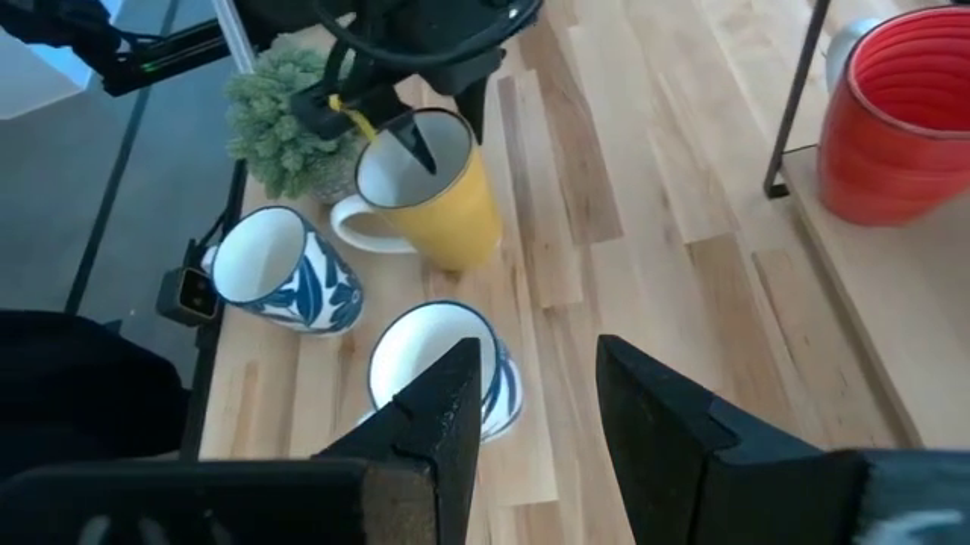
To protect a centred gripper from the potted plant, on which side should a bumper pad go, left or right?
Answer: left
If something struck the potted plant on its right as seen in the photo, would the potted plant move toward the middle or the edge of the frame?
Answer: the edge
